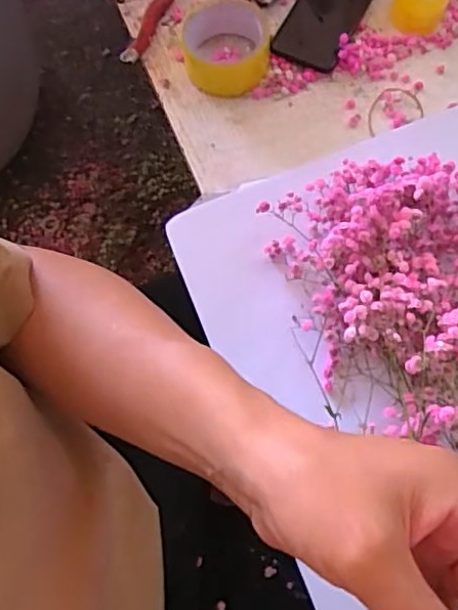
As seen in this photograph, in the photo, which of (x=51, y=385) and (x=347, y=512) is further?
(x=51, y=385)

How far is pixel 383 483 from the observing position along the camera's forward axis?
234mm

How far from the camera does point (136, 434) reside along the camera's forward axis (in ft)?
1.124

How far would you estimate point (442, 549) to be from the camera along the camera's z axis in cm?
24.6

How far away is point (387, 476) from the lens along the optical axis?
236mm

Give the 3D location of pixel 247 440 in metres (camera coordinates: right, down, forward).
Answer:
(0.009, 0.059, 0.266)

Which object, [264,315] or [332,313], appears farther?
[264,315]

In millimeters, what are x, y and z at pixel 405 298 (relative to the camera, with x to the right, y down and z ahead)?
(143, -6, 468)

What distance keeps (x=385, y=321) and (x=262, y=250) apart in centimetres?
14.3

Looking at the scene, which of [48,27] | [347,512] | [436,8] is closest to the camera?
[347,512]

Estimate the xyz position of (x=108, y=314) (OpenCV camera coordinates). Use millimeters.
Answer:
(-70, 5, 353)

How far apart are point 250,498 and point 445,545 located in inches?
3.24

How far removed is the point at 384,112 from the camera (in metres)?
0.596

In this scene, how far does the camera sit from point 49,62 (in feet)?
4.647

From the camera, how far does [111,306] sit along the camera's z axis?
35.5 cm

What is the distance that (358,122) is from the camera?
1.943 feet

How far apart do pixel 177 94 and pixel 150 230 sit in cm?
65.0

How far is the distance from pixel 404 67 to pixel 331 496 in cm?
53.0

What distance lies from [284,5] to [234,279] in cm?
33.4

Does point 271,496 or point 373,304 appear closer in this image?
point 271,496

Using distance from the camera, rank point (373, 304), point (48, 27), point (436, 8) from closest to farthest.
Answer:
1. point (373, 304)
2. point (436, 8)
3. point (48, 27)

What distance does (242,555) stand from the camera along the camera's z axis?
1.918 ft

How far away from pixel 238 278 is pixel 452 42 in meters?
0.367
